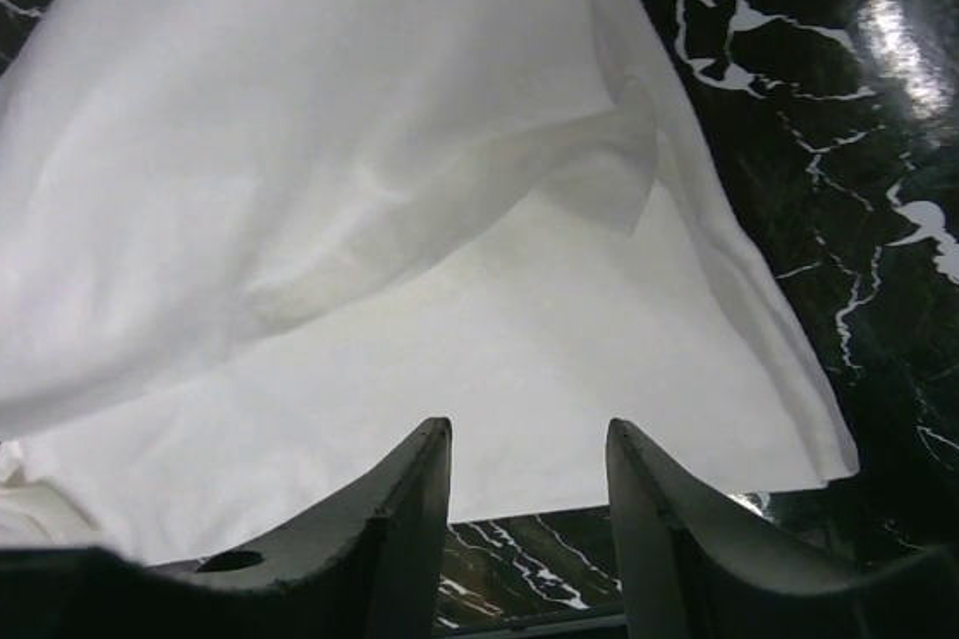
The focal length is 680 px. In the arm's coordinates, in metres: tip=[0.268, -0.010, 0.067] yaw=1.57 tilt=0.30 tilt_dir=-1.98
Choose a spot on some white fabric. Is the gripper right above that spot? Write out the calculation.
White fabric: pixel (318, 179)
Going straight down, the gripper lands at: (584, 279)
Error right in the image ≈ -0.075 m
Error up in the image ≈ 0.024 m
Image right, in the arm's axes = (cos(yaw), sin(yaw)) = (cos(1.57), sin(1.57)) = (0.001, 1.000)
Image up, in the arm's axes = (-sin(yaw), cos(yaw)) = (-1.000, 0.001)
Move = error right × image right + error up × image up = -0.075 × (0.001, 1.000) + 0.024 × (-1.000, 0.001) = (-0.024, -0.075) m
New position = tip + move = (0.268, -0.010) + (-0.024, -0.075) = (0.244, -0.085) m
Distance to move = √((-0.024)² + (-0.075)²) = 0.079 m
Lined up (within 0.02 m)? 0.079 ≥ 0.02, so no
